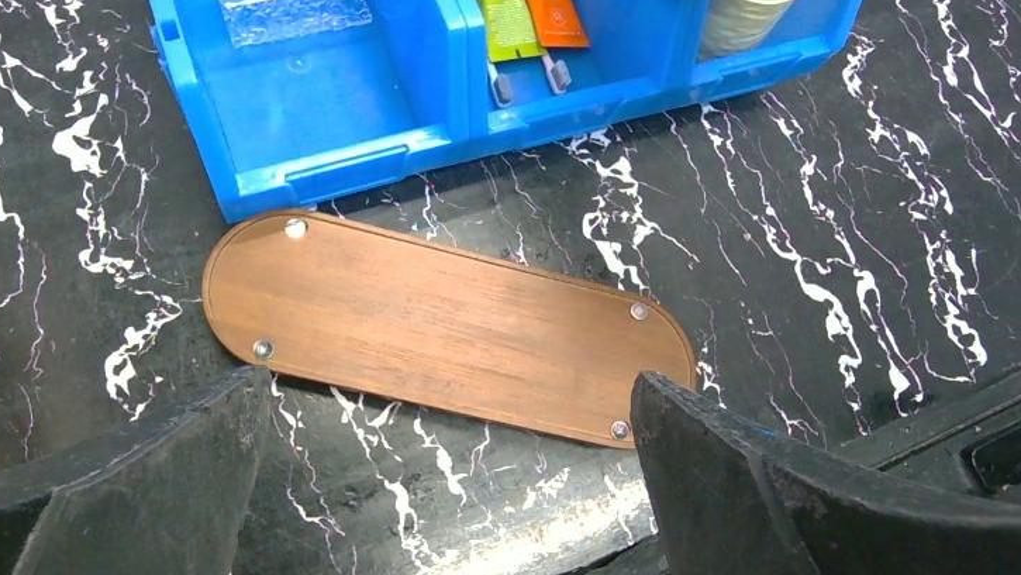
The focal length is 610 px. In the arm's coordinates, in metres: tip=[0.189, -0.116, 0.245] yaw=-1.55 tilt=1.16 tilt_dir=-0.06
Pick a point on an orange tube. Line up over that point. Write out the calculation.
Orange tube: at (549, 2)
Where the gripper would land: (382, 444)
Gap right in the picture ~ 0.111 m
Gap up in the picture ~ 0.323 m
Picture right, in the arm's axes = (cos(yaw), sin(yaw)) = (cos(-1.55), sin(-1.55)) = (0.021, -1.000)
Picture up, in the arm's axes = (-sin(yaw), cos(yaw)) = (1.000, 0.021)
Move = gap right * picture right + gap up * picture up = 0.111 * (0.021, -1.000) + 0.323 * (1.000, 0.021) = (0.325, -0.104) m
New position = tip + move = (0.189, -0.116) + (0.325, -0.104) = (0.514, -0.220) m
Distance to move = sqrt(0.325**2 + (-0.104)**2) = 0.341 m
Lined up before moving (within 0.02 m)? 0.341 >= 0.02, so no
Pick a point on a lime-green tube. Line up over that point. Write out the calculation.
Lime-green tube: at (511, 40)
Where the gripper would land: (382, 444)
Gap right in the picture ~ 0.082 m
Gap up in the picture ~ 0.288 m
Picture right, in the arm's axes = (cos(yaw), sin(yaw)) = (cos(-1.55), sin(-1.55)) = (0.021, -1.000)
Picture up, in the arm's axes = (-sin(yaw), cos(yaw)) = (1.000, 0.021)
Move = gap right * picture right + gap up * picture up = 0.082 * (0.021, -1.000) + 0.288 * (1.000, 0.021) = (0.290, -0.076) m
New position = tip + move = (0.189, -0.116) + (0.290, -0.076) = (0.479, -0.192) m
Distance to move = sqrt(0.290**2 + (-0.076)**2) = 0.300 m
Lined up before moving (within 0.02 m)? 0.300 >= 0.02, so no
